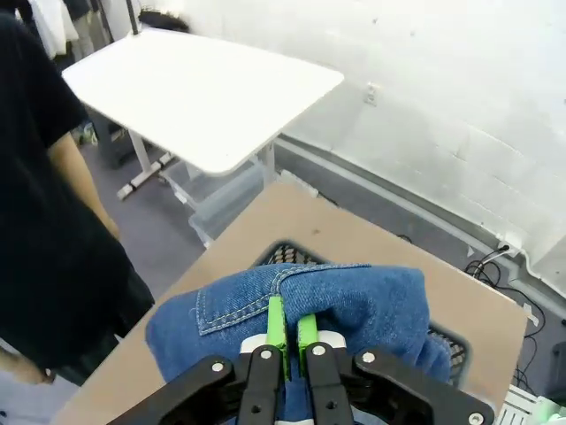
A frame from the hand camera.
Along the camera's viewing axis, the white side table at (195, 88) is 0.931 metres out.
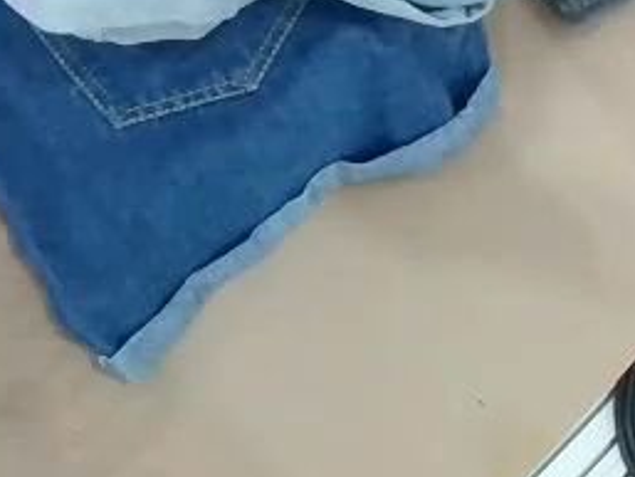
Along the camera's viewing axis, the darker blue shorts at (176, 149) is 0.421 metres out.
